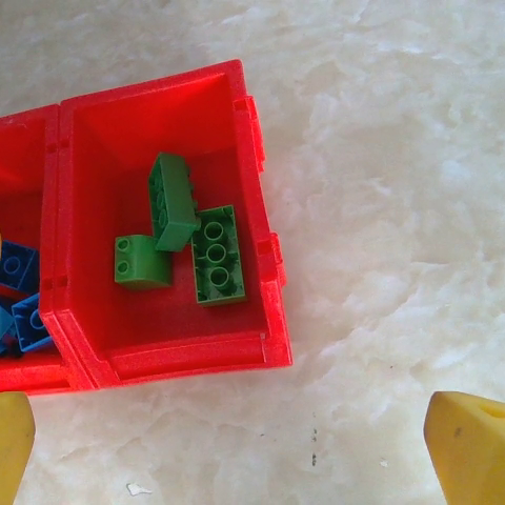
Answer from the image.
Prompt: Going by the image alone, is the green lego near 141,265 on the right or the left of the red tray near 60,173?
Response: right

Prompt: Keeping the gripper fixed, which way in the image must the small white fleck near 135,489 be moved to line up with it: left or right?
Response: right

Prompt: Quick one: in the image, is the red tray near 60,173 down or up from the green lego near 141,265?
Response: up

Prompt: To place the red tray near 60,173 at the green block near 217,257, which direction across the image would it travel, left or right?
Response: right

